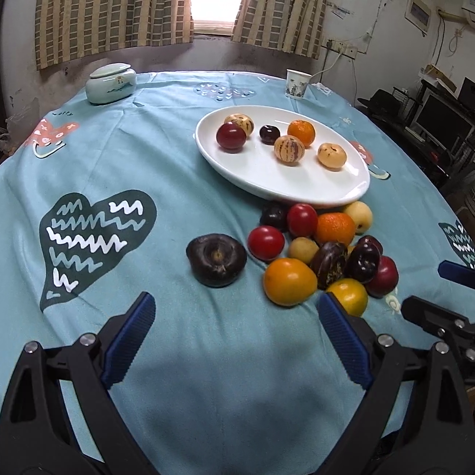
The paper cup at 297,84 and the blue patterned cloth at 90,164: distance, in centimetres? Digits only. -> 55.6
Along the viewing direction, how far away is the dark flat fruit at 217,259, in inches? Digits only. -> 6.9
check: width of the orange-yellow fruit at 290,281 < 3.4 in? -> yes
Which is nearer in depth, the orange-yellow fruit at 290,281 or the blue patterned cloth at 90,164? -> orange-yellow fruit
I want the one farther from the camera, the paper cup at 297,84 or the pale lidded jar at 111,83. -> paper cup
